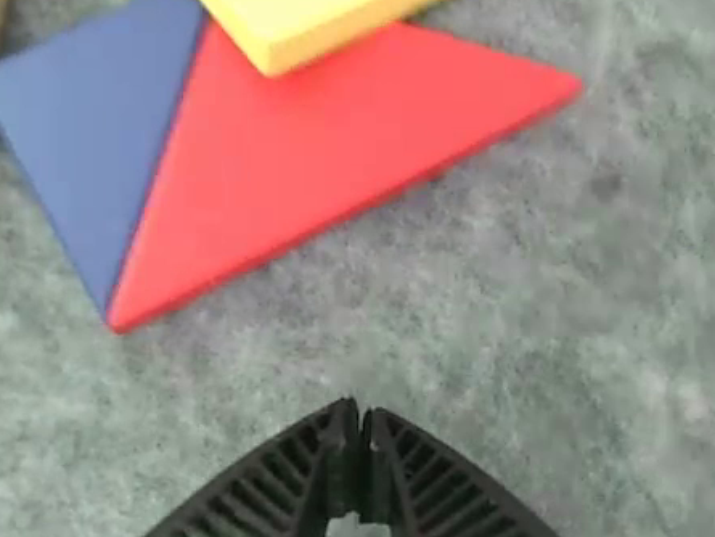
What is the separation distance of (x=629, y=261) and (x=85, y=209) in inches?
3.99

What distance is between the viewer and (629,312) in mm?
141

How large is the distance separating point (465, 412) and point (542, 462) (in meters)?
0.017

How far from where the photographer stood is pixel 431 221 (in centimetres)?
14.1

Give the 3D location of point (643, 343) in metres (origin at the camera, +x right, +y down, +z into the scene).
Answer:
(0.056, 0.015, 0.140)

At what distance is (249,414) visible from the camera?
135mm

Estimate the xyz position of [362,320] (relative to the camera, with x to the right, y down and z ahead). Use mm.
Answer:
(1, 10, 138)

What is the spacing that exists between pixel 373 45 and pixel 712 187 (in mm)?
73

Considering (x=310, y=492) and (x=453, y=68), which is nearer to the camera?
(x=310, y=492)

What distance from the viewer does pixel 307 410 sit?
13.6 cm

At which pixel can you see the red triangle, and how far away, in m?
(339, 150), 0.133 m

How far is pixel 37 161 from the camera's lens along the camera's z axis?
5.11 inches

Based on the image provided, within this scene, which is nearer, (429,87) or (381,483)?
(381,483)

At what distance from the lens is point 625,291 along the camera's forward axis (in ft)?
0.463

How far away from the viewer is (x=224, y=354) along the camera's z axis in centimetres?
13.6

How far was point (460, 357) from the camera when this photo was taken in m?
0.138
